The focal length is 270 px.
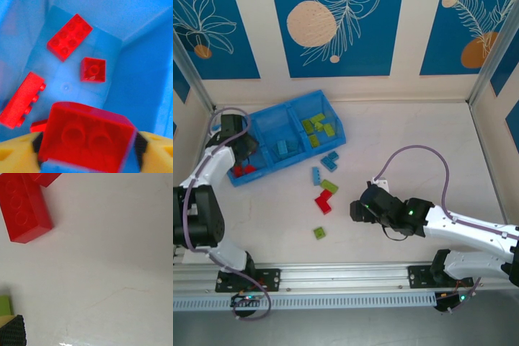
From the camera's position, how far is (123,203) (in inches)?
8.59

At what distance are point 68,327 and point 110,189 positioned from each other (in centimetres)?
12.2

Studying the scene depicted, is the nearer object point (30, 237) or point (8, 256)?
point (30, 237)

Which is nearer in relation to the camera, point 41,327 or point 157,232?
point 157,232

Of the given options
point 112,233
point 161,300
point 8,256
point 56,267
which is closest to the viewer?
point 161,300

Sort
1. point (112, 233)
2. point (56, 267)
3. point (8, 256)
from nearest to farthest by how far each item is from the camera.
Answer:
point (112, 233) < point (56, 267) < point (8, 256)

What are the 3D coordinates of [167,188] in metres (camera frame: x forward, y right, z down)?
(0.203, 0.064, -0.057)

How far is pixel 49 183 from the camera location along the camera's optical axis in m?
0.248

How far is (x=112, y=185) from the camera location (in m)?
0.223

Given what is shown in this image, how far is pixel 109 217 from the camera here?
223 mm

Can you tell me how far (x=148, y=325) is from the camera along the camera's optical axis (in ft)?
0.671

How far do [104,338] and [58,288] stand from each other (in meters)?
0.057

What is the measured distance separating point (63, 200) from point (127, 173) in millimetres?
63

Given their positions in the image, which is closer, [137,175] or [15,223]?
[137,175]

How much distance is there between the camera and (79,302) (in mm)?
231

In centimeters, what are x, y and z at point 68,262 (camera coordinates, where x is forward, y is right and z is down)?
(23.8, -1.5, 0.2)

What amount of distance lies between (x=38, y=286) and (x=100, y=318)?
6.6 centimetres

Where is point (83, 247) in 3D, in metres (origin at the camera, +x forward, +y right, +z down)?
(0.232, -0.002, -0.010)

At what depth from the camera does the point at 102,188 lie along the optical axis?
0.746 feet

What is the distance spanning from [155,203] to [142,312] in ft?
0.285

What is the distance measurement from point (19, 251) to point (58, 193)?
6.5cm

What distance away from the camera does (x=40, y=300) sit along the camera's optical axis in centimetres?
24.8

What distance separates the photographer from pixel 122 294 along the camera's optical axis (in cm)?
21.5
